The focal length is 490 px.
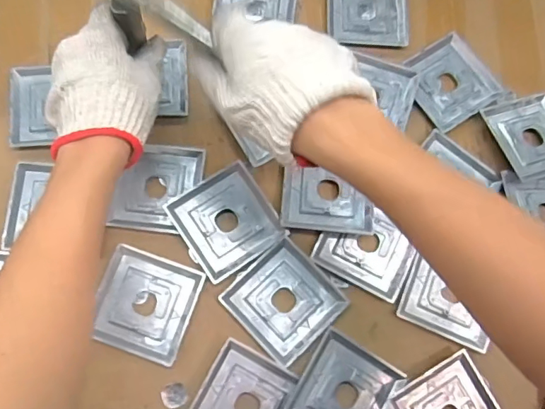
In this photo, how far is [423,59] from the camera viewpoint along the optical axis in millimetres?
560

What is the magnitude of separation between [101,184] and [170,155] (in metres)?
0.144

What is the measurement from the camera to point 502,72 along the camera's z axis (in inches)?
22.64

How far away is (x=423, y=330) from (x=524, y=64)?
0.333 metres

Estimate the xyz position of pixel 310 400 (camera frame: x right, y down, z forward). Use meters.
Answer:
(0.034, 0.176, 0.437)

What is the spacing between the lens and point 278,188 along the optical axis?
48.6 cm

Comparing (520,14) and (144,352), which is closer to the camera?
(144,352)

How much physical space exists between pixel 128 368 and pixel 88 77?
256 millimetres

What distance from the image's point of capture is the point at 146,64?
0.428m

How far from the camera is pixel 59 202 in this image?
331 millimetres

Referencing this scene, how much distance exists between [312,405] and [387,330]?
101 millimetres

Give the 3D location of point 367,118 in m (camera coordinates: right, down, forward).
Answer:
(0.059, -0.054, 0.318)

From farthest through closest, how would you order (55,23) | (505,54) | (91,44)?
1. (505,54)
2. (55,23)
3. (91,44)

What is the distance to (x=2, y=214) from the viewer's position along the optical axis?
45.9cm

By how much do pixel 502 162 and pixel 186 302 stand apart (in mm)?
350

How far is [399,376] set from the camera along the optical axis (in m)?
0.456

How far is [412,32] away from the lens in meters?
0.571

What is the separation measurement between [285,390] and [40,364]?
9.41 inches

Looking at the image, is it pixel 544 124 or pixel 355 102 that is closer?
pixel 355 102

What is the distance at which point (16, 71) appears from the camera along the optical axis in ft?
1.640

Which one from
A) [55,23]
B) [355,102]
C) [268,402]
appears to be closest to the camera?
[355,102]

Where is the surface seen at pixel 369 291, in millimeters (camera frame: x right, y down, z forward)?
(92, 84, 476)
